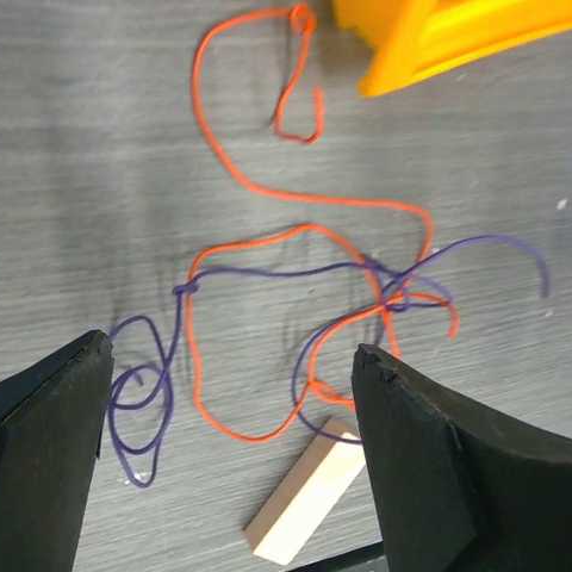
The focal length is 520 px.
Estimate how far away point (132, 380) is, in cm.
21.5
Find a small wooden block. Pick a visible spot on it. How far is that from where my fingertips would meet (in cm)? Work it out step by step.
Where the fingertips would meet: pixel (229, 350), depth ≈ 14.9 cm
Small wooden block: pixel (323, 473), depth ≈ 24.7 cm
Forward = object depth - fingertip depth = 24.7 - 14.9 = 9.8 cm
Right of the fingertips ≈ 4.3 cm
Down from the fingertips ≈ 7.1 cm
Total distance = sqrt(forward^2 + right^2 + down^2) = sqrt(9.8^2 + 4.3^2 + 7.1^2) = 12.8 cm
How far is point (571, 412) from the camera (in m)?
0.322
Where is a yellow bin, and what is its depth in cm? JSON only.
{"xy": [428, 36], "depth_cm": 16.6}
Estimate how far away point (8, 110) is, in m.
0.171
